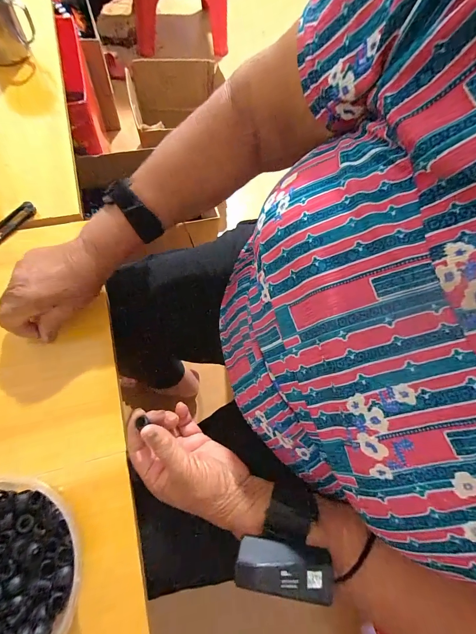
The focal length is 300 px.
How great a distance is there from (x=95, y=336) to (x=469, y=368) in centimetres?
33.2

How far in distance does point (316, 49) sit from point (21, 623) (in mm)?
468

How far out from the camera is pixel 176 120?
3.523 ft

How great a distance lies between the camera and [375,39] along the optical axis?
0.537 ft

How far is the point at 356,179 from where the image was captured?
0.593ft

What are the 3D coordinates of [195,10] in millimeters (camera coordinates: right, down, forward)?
(-223, -1565, 1473)

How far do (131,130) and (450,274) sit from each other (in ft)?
4.167

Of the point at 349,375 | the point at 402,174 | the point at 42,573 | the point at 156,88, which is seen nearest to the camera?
the point at 402,174

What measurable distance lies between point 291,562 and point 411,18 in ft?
1.108

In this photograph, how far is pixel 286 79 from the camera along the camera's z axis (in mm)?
244

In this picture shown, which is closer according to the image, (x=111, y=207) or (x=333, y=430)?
(x=333, y=430)

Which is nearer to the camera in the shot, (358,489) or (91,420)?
(358,489)

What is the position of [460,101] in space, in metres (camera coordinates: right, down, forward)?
(0.098, -0.096, 0.135)

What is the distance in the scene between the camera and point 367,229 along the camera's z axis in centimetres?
17.3

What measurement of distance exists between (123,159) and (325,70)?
723 mm

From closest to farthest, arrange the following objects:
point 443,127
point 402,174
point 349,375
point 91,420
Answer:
point 443,127 < point 402,174 < point 349,375 < point 91,420

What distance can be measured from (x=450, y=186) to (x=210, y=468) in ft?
0.903

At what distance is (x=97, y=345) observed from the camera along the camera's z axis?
334 millimetres

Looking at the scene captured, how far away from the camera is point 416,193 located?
158 mm

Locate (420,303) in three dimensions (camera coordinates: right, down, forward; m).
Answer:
(0.096, -0.008, 0.162)

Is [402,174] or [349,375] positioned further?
[349,375]

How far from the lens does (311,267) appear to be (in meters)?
0.195

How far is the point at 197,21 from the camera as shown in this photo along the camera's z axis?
1409 millimetres
